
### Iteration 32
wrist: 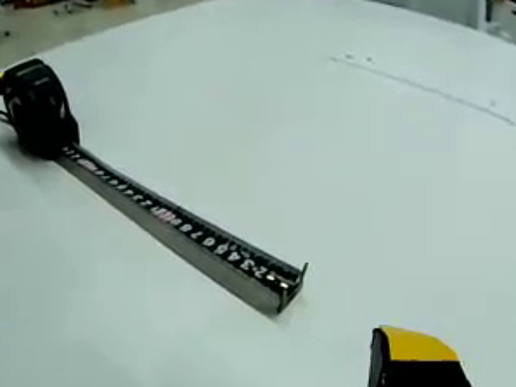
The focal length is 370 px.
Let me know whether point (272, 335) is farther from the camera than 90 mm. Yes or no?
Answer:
yes

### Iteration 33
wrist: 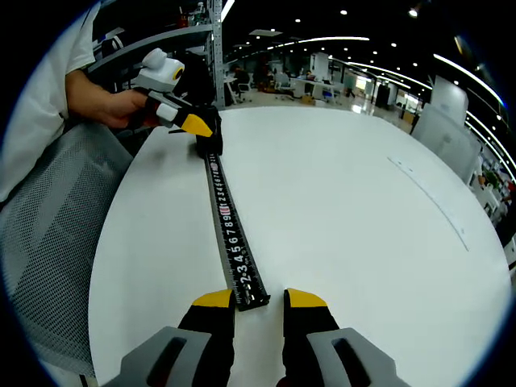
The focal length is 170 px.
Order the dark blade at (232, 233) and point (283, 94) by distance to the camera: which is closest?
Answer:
dark blade at (232, 233)
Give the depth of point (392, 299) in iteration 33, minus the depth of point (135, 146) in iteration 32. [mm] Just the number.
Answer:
-212
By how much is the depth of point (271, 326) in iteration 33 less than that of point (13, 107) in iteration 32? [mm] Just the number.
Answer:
188
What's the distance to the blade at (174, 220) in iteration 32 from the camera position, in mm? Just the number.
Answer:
237
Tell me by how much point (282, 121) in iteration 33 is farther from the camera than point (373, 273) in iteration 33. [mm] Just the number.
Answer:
318
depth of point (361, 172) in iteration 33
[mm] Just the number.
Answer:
246
